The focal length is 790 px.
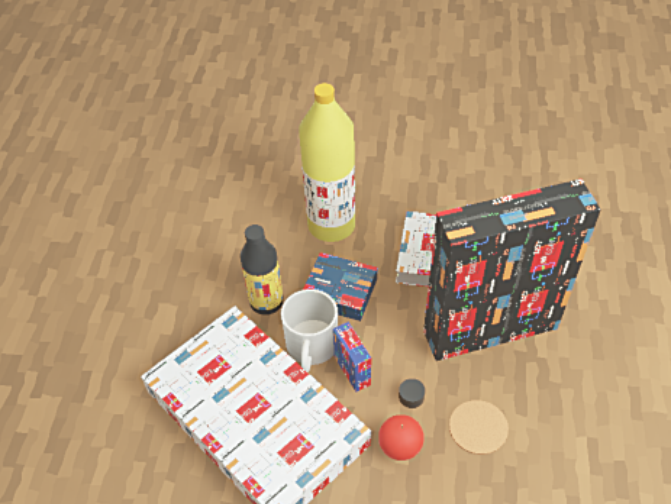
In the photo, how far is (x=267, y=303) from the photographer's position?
1.313 meters

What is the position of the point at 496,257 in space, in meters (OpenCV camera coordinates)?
(0.222, 0.007, 1.087)

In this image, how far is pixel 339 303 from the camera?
51.39 inches

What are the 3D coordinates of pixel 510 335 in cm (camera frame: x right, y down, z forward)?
(28.5, 13.6, 127.2)

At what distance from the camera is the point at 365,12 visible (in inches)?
73.13

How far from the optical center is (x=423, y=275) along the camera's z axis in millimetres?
1344

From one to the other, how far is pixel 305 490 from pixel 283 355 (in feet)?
0.729

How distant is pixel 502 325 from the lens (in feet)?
4.063

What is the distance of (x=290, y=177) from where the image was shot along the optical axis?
1.537m

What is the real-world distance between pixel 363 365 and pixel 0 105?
3.344 feet

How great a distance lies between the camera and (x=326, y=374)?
1.263m

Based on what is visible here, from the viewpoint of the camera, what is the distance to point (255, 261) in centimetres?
123.2

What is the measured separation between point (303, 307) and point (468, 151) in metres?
0.508

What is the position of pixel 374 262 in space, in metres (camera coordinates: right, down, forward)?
(0.070, 0.020, 1.401)

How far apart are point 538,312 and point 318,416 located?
384 millimetres

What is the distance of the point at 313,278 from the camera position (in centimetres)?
133.9
